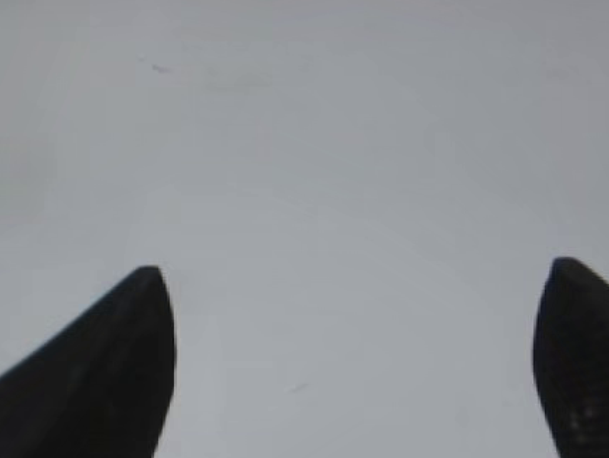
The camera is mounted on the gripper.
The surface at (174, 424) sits 32cm from the camera.
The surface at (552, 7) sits 47cm from the camera.
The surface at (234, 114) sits 42cm from the camera.
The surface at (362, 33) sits 46cm from the camera.
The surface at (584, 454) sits 10cm from the camera.
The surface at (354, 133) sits 41cm from the camera.
